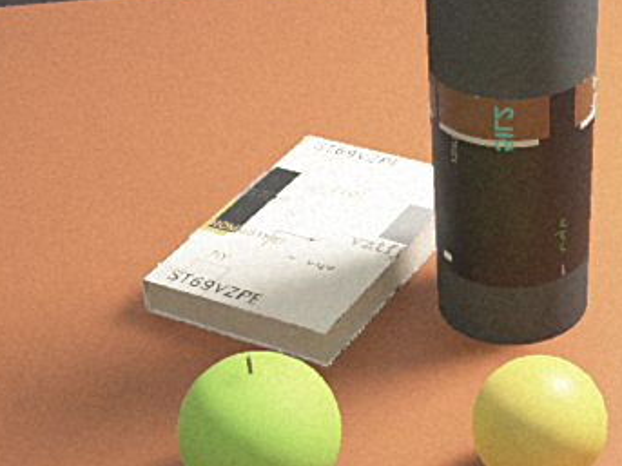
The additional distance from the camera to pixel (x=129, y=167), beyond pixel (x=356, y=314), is 18.5 centimetres.
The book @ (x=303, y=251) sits 84.2 centimetres from the camera.
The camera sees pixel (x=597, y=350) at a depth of 77.6 centimetres.
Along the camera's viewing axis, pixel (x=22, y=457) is 74.5 centimetres out.
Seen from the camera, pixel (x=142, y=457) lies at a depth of 73.7 centimetres.
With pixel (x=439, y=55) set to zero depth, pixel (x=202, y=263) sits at 12.4 centimetres.
